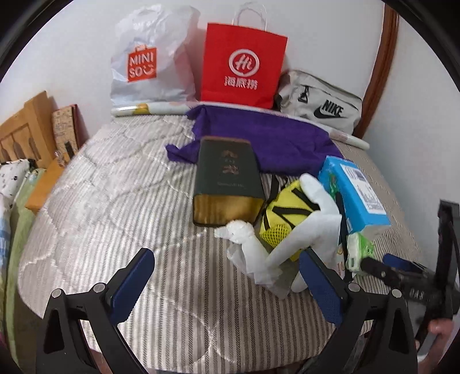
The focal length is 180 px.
What width must the gripper clear to close on the dark green box?
about 3.0 inches
The grey pouch @ (319,101) from the striped mattress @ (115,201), distance?
about 23.5 inches
Report the point-to-point distance between the purple cloth @ (276,138) and the dark green box @ (227,178).
about 10.2 inches
Please tell me the depth of the striped mattress as seen from the camera.
about 8.9 inches
depth of the dark green box
about 7.6 inches
What is the direct line distance between the red paper bag @ (244,69) and the white plastic bag @ (149,60)?
about 10.2 inches
